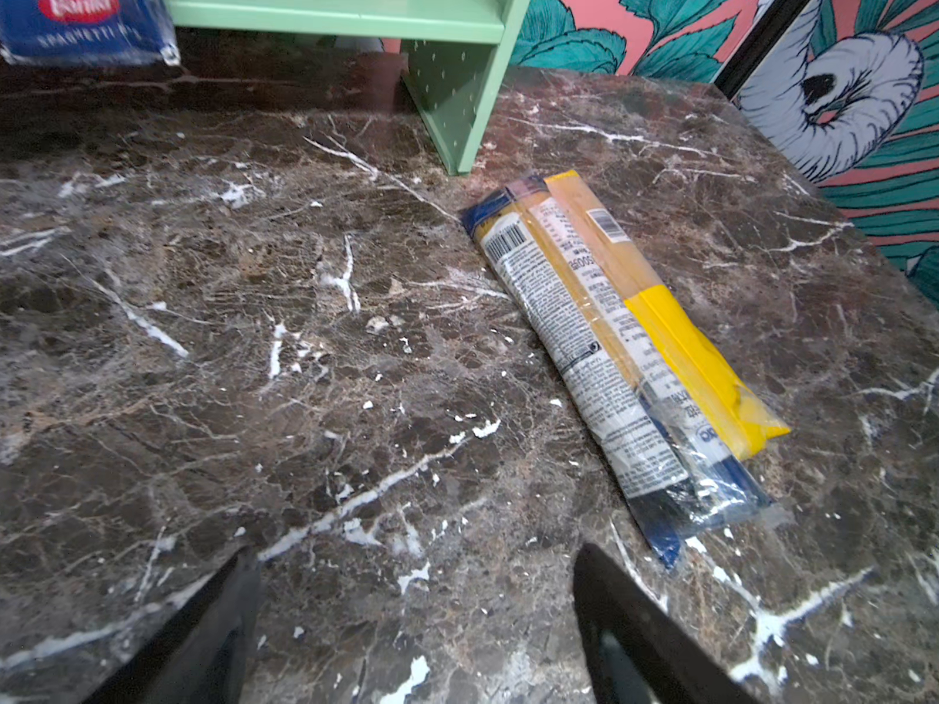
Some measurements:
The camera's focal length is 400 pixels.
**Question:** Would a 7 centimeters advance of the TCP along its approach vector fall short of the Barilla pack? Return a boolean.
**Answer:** true

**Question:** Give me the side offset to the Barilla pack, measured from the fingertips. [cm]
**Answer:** left: 14.2 centimeters

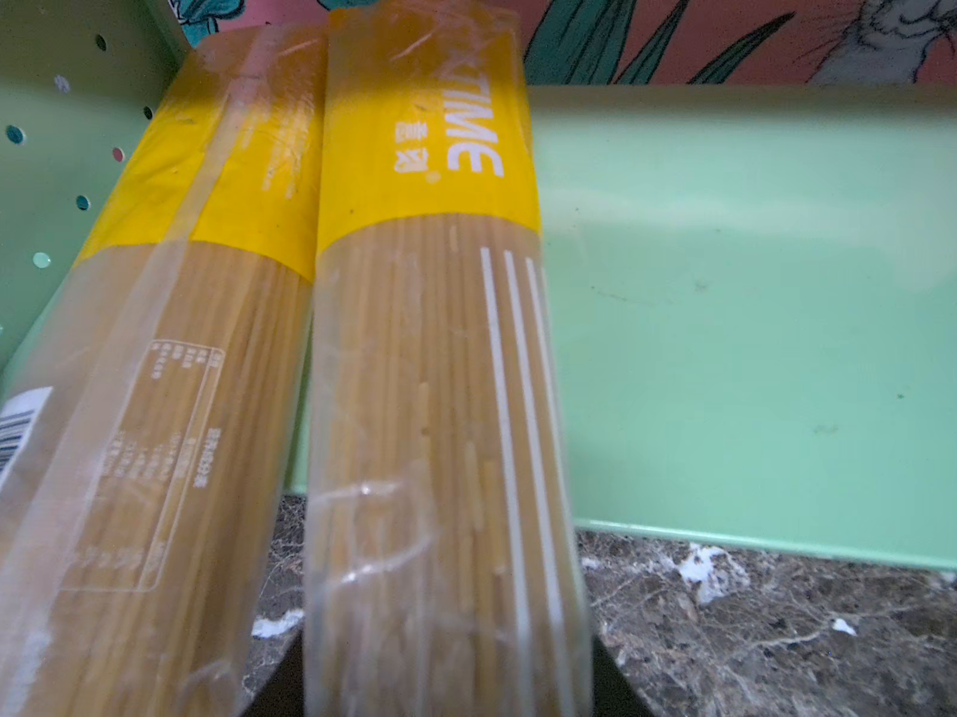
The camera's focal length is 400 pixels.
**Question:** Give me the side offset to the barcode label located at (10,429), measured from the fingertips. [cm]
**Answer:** left: 11.0 centimeters

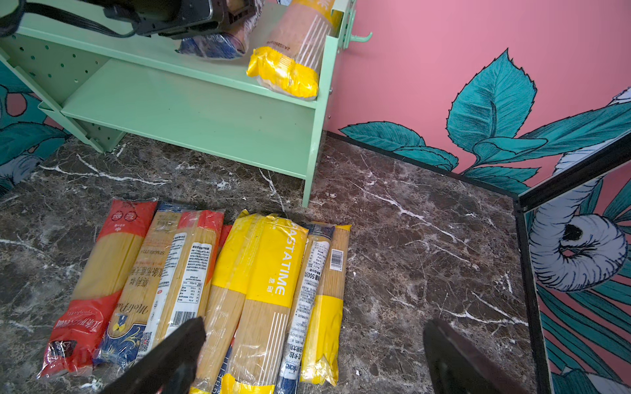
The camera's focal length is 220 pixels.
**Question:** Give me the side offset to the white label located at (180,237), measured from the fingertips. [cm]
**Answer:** left: 23.4 centimeters

